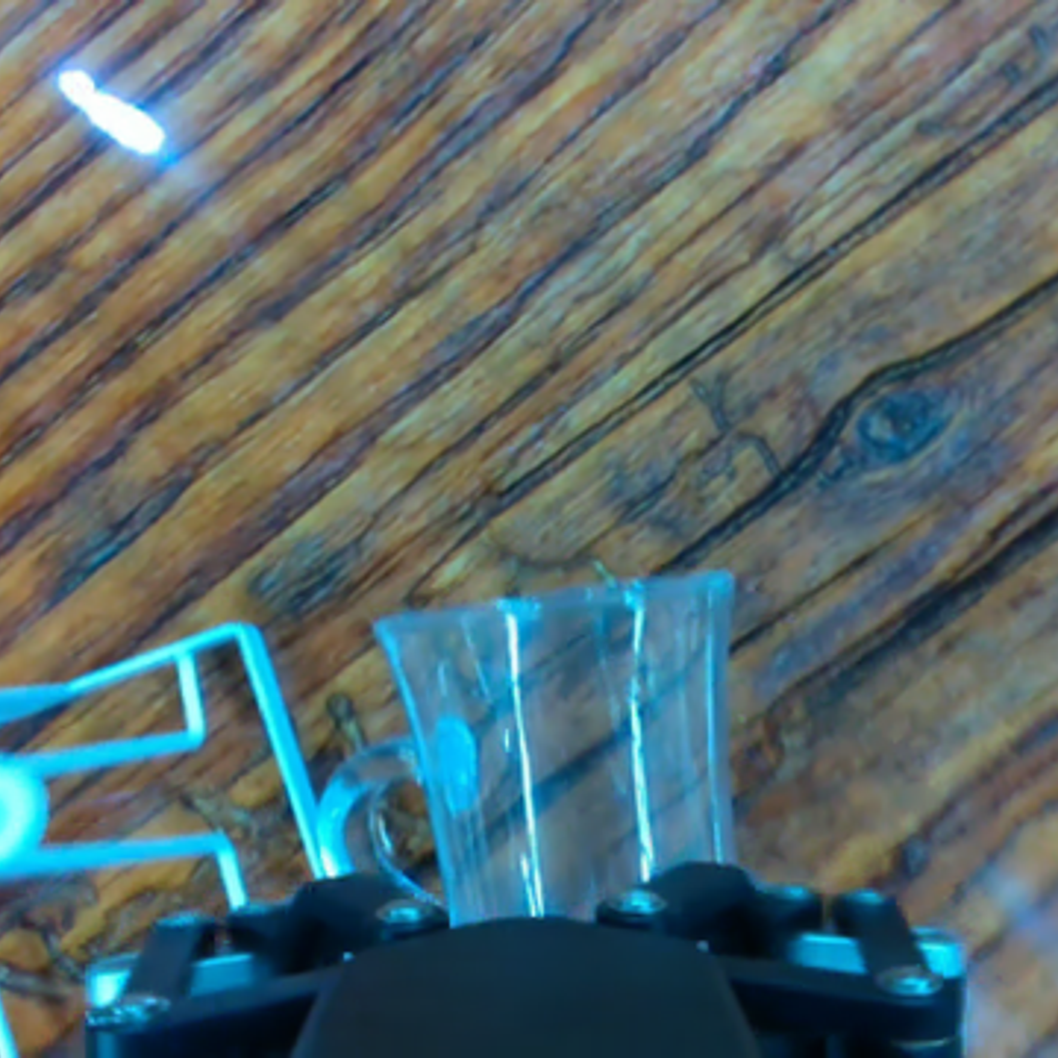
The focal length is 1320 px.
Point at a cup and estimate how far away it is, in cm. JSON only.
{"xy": [562, 753], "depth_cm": 37.5}
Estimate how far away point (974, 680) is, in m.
0.364
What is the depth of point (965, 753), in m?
0.363
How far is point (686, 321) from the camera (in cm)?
38.0
